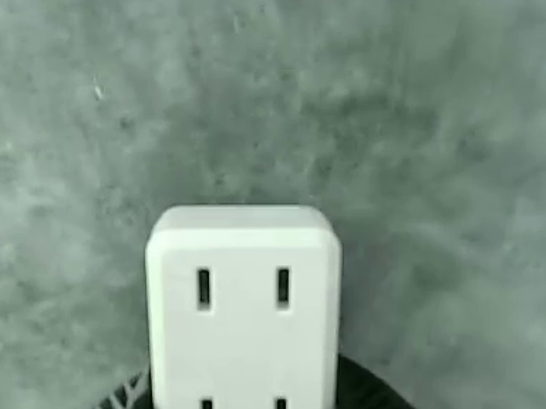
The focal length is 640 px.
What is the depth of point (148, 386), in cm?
11.1
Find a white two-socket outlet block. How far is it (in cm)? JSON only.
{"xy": [242, 279], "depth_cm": 9.6}
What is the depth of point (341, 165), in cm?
12.1
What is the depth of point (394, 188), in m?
0.123
